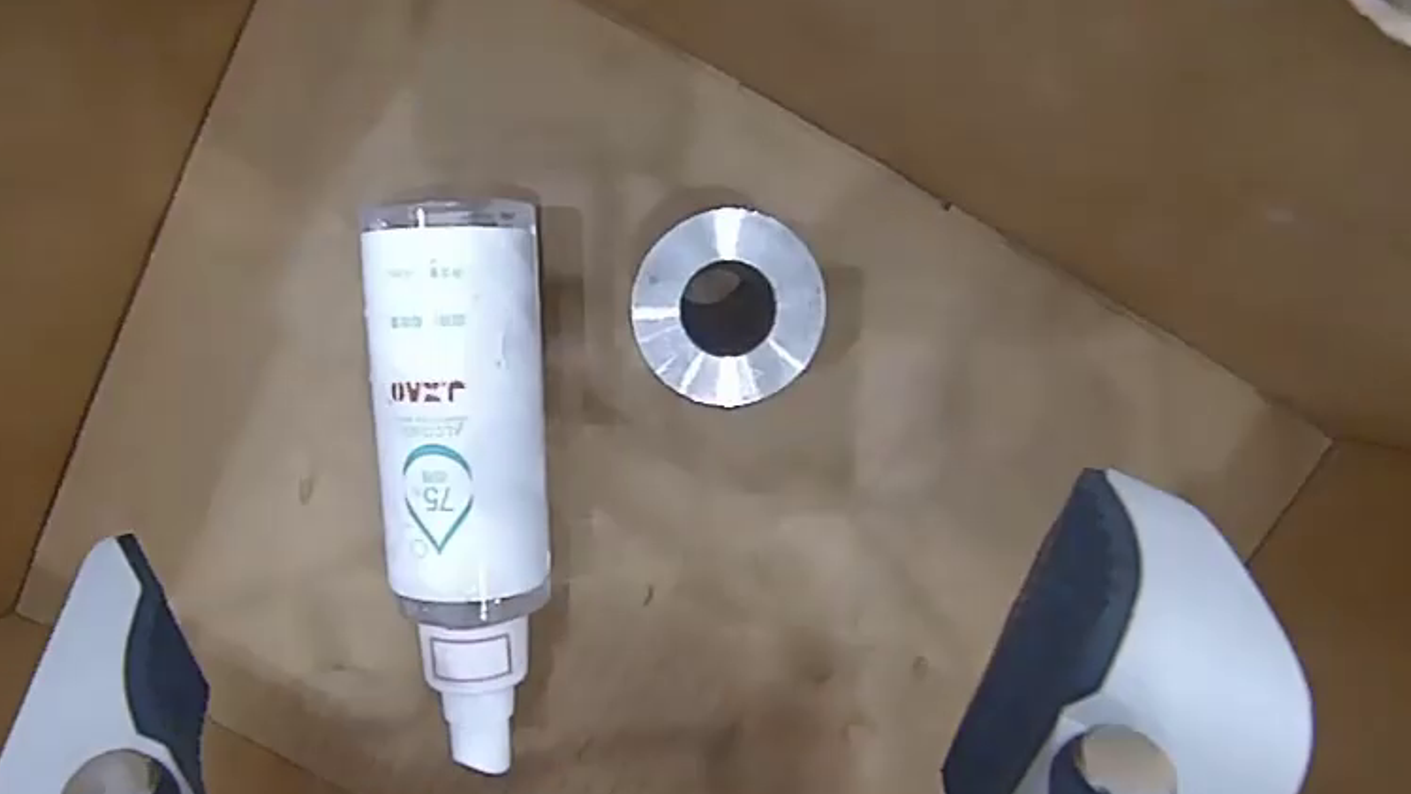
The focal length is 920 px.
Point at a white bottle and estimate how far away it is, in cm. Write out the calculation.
Position in the image: (455, 432)
Edges: (448, 200), (470, 771)
Size in pixels = √((470 − 448)² + (771 − 200)²) = 571 px
Physical size ≈ 13.7 cm
Distance from the camera = focal length × physical size ÷ size in pixels = 920 × 13.7 ÷ 571 = 22.1 cm
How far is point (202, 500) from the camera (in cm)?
25.5
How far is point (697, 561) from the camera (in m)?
0.24
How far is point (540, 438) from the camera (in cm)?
21.7
